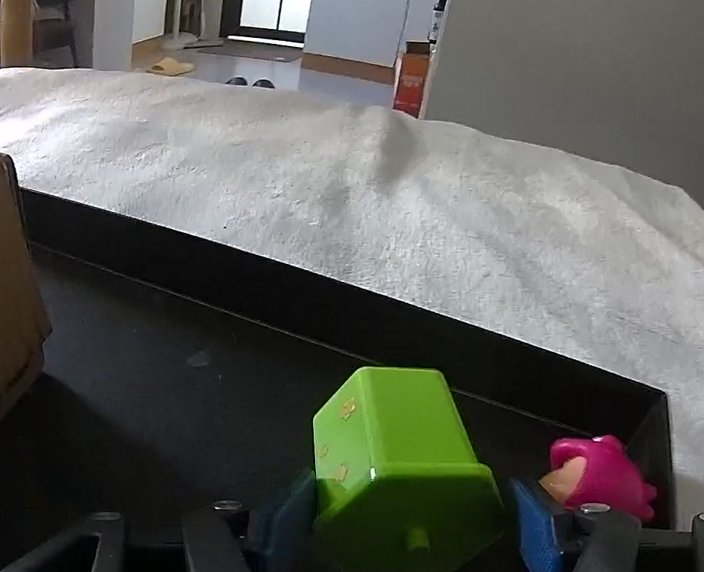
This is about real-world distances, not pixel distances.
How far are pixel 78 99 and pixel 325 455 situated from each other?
562 millimetres

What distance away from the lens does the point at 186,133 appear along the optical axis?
18.06 inches

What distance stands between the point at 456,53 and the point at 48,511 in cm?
135.9

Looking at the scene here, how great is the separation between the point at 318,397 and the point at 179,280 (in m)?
0.087

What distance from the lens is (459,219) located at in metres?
0.363

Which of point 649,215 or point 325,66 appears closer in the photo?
point 649,215

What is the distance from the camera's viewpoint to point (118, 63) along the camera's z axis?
5.404ft

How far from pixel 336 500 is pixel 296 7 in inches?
123.16

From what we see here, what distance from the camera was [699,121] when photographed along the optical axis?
1.180 meters

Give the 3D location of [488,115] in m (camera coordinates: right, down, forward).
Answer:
(0.342, -0.446, 1.350)

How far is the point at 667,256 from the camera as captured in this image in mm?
353

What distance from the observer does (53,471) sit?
0.525ft

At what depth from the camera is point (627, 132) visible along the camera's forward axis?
126.0 cm

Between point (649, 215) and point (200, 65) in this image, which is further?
point (200, 65)

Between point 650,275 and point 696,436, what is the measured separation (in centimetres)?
14.9

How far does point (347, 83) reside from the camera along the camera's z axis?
234.2 centimetres

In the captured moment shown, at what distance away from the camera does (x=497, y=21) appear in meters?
1.216

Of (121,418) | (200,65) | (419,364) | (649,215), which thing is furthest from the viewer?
(200,65)

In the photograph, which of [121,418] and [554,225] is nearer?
[121,418]

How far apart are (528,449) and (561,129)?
1298 millimetres

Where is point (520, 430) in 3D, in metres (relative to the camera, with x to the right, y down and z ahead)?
(0.064, 0.055, 0.199)

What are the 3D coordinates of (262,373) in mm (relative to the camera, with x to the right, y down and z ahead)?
(-35, 33, 211)

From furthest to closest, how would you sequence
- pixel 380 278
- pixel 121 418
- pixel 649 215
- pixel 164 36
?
pixel 164 36
pixel 649 215
pixel 380 278
pixel 121 418
